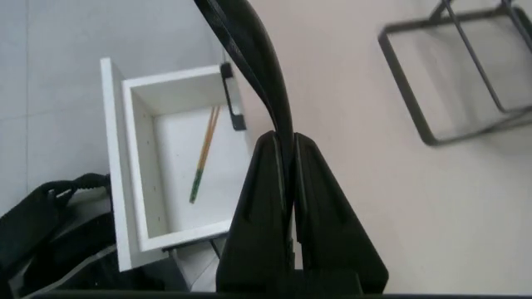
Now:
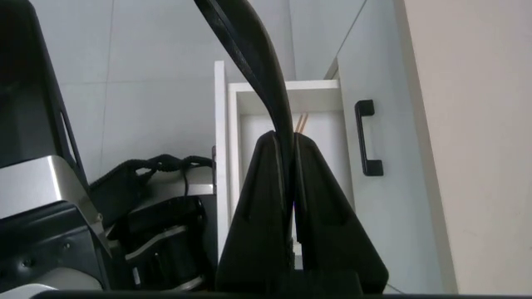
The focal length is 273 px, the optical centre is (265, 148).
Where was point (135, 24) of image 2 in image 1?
[54, 53]
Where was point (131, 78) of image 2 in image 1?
[55, 106]
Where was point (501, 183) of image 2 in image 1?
[312, 98]
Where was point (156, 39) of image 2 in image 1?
[79, 64]
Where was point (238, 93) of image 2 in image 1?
[133, 89]
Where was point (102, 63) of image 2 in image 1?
[21, 95]
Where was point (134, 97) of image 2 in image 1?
[59, 125]
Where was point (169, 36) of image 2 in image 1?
[92, 60]
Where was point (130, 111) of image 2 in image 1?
[56, 140]
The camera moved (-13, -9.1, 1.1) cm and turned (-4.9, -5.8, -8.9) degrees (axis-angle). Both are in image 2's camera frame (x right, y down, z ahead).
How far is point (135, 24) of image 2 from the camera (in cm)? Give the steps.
In image 1: (54, 53)
Lens distortion: small
With the camera's turn undone = (54, 53) rotated by (4.9, 5.8, 8.9) degrees = (106, 5)
Shift in x = 106 − 135 = -29 px
Pixels from centre = 106 − 265 = -159 px
Depth = (focal length × move right − pixels from centre × move ahead) ÷ shift = (273 × (-13) − (-159) × 1.1) ÷ (-29) = (-3549 − (-174.9)) ÷ (-29) = -3374.1 ÷ (-29) = 116.3 cm
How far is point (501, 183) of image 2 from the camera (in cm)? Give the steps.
In image 1: (312, 98)
Lens distortion: small
With the camera's turn undone = (312, 98) rotated by (4.9, 5.8, 8.9) degrees = (352, 82)
Shift in x = 352 − 501 = -149 px
Pixels from centre = 352 − 265 = 87 px
Depth = (focal length × move right − pixels from centre × move ahead) ÷ shift = (273 × (-13) − 87 × 1.1) ÷ (-149) = (-3549 − 95.7) ÷ (-149) = -3644.7 ÷ (-149) = 24.5 cm
